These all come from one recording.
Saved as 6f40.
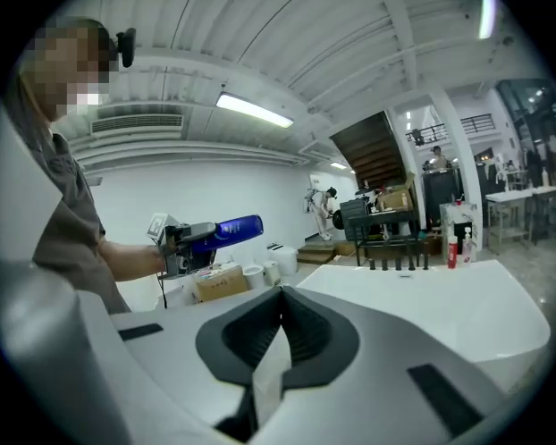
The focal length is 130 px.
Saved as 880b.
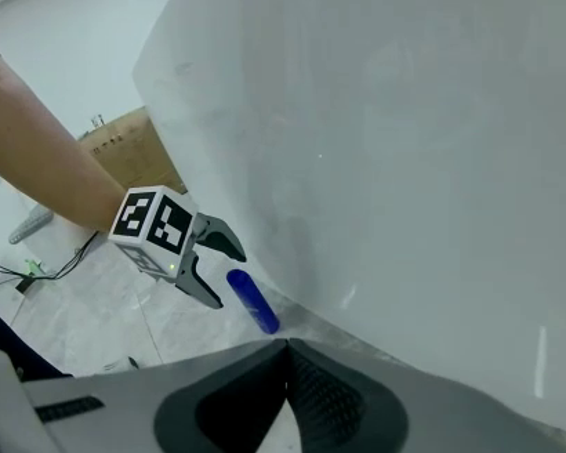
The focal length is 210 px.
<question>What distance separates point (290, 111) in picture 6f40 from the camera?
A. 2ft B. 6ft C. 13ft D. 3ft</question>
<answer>B</answer>
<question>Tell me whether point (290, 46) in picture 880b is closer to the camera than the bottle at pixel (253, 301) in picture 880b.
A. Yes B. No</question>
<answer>A</answer>
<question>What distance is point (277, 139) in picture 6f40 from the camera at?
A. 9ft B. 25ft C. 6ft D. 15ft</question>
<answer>A</answer>
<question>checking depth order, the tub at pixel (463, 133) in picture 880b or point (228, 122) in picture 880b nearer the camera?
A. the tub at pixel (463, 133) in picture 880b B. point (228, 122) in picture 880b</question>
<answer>A</answer>
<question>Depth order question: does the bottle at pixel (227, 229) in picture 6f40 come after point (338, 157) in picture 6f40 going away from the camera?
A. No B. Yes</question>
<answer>A</answer>
